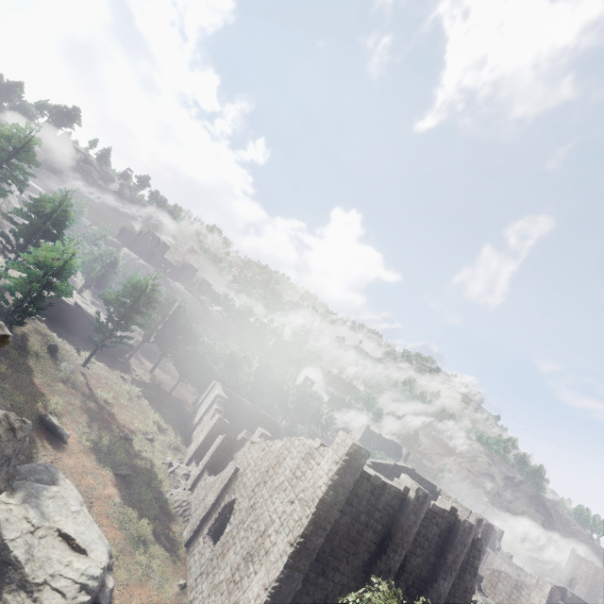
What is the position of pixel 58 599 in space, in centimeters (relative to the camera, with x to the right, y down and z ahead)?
(-874, 1071, 1087)

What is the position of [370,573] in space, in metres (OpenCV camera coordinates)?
(3.44, 13.62, 15.16)

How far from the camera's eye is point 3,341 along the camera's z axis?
25.8ft

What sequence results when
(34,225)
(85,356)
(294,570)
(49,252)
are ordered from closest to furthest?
(294,570)
(49,252)
(34,225)
(85,356)

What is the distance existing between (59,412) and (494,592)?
4619cm

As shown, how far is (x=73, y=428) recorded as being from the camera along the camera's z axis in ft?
72.6

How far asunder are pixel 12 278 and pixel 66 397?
395 inches

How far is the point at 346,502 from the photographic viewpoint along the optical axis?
583 inches

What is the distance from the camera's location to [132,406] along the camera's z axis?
31922 mm

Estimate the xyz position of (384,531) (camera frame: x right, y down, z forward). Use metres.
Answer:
(4.27, 11.88, 15.61)

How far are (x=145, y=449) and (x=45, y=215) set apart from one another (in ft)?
77.9

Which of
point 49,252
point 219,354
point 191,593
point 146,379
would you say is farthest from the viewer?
point 219,354

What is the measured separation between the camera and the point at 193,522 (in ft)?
70.8

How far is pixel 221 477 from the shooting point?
2253 centimetres

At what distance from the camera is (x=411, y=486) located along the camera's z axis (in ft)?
53.0

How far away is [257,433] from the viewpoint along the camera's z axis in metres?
33.2

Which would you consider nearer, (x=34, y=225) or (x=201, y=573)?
(x=201, y=573)

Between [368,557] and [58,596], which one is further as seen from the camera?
[368,557]

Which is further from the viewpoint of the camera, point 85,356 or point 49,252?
point 85,356

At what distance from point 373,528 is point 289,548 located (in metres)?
4.57

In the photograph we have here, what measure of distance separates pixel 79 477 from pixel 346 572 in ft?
55.3

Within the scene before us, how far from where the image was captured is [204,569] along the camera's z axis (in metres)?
18.0

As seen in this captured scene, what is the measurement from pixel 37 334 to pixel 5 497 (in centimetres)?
2028
